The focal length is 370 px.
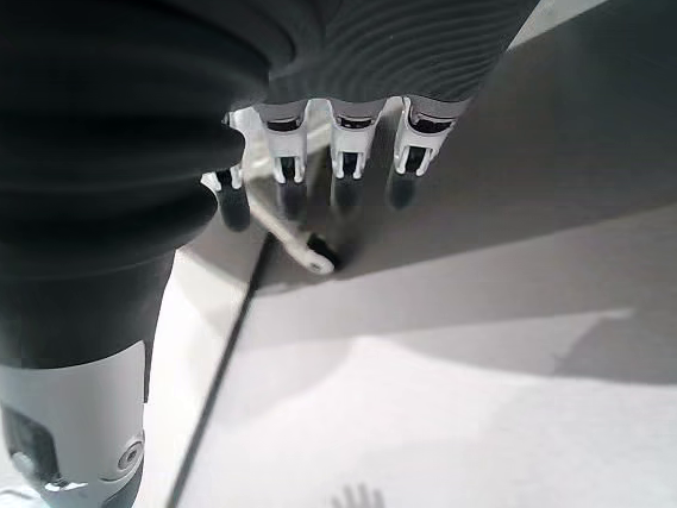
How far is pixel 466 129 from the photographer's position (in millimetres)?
1094

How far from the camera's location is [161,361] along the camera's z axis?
0.927 meters

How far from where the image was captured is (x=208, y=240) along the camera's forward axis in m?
1.141

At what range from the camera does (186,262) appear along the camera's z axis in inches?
41.82
